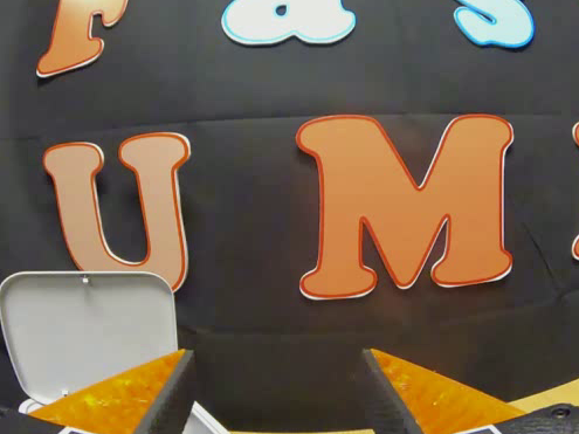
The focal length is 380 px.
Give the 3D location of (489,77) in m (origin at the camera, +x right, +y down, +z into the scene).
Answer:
(0.376, -0.277, 0.577)

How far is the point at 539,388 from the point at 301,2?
3.453 feet

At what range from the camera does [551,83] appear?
1.839ft

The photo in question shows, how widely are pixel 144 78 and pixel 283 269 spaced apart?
1.612 ft

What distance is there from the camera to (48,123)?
67.0cm

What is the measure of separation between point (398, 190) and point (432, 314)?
249mm

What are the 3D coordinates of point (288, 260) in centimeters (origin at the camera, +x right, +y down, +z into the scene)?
(-0.1, 8.1, 60.9)

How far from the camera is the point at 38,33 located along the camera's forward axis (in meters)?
0.687

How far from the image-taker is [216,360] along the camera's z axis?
0.629m

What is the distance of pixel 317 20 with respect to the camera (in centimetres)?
64.4

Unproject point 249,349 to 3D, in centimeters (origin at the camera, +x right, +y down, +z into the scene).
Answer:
(-6.6, 26.7, 62.3)

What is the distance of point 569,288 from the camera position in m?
0.560

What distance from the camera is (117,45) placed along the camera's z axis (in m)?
0.665

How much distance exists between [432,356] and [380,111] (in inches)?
19.62

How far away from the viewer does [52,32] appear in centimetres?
68.6

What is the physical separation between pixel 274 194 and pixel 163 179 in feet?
0.642

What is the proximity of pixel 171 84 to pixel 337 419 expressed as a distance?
2.611 ft

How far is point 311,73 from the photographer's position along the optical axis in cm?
62.2
